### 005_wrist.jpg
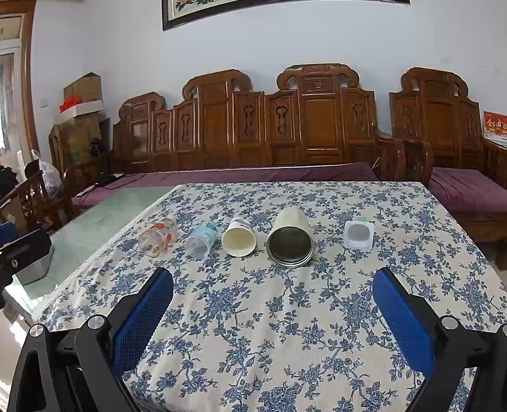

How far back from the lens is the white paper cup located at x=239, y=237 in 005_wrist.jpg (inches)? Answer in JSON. {"value_in": 20.5}
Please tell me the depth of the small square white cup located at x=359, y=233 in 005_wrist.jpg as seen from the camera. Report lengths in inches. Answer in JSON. {"value_in": 19.0}
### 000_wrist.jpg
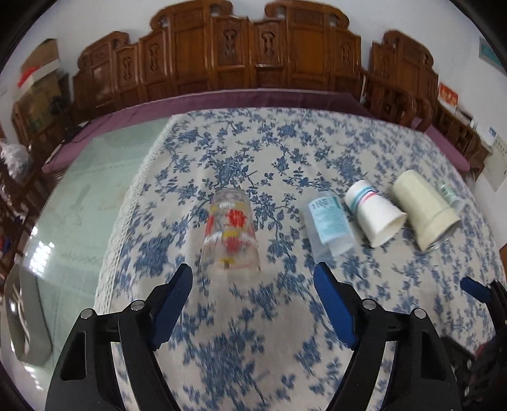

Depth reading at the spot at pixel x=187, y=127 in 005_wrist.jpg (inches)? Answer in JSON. {"value_in": 67.1}
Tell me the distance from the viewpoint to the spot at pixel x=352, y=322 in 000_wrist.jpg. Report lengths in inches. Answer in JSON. {"value_in": 2.5}
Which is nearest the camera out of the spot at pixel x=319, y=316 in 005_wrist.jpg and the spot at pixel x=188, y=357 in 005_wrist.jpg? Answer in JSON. {"value": "spot at pixel x=188, y=357 in 005_wrist.jpg"}
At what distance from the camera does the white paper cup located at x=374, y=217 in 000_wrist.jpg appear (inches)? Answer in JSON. {"value_in": 8.8}
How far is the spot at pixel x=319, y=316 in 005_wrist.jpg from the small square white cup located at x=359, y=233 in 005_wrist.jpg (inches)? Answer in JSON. {"value_in": 8.4}
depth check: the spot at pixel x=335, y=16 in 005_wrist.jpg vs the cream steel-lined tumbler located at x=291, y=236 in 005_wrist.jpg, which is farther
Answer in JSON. {"value": "spot at pixel x=335, y=16 in 005_wrist.jpg"}
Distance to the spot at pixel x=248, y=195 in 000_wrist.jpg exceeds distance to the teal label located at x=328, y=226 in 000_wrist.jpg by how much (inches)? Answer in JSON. {"value_in": 3.7}
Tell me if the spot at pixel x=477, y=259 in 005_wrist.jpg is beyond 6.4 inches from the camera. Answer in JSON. {"value": true}
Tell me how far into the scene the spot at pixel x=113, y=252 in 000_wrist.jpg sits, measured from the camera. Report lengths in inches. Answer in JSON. {"value_in": 9.8}
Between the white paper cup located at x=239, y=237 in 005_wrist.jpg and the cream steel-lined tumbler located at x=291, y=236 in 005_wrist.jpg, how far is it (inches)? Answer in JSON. {"value_in": 4.4}
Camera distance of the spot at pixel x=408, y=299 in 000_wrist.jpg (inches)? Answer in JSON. {"value_in": 7.7}
